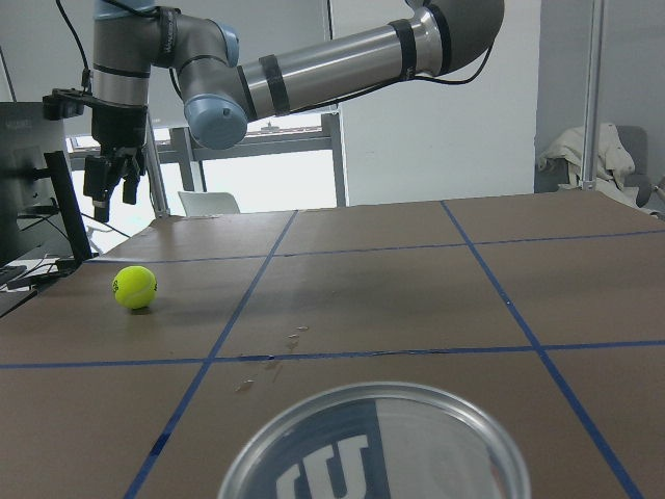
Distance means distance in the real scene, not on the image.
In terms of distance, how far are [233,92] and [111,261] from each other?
0.579 meters

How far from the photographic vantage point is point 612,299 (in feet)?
2.209

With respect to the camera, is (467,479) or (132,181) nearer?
(467,479)

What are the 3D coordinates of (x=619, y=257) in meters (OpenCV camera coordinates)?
(0.488, 0.010, 0.817)

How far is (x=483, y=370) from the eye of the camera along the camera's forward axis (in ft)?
1.754

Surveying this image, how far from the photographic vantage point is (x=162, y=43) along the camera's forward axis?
2.034 feet

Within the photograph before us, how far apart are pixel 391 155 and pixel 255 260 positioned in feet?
5.295

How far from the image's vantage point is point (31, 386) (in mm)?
579

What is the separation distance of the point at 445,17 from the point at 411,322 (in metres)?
0.406

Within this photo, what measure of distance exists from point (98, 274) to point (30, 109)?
1.542 feet

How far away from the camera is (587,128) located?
4.062 ft

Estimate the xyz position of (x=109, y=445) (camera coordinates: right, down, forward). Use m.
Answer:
(-0.215, 0.188, 0.465)

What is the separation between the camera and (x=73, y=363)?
0.624 metres

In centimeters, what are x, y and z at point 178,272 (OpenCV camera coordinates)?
(-29.5, 4.1, 92.1)

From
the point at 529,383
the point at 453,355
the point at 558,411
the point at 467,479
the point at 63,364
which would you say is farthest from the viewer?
the point at 63,364

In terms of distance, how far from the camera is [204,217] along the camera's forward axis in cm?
134.2

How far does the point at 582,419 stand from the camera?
1.465ft

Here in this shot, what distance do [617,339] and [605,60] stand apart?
2.963ft

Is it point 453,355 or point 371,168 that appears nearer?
point 453,355

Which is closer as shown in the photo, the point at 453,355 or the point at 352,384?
the point at 352,384

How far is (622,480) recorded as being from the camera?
37.5 centimetres

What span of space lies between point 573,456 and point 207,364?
40.7cm

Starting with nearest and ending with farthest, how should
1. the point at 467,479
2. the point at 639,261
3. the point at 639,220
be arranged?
the point at 467,479 < the point at 639,261 < the point at 639,220
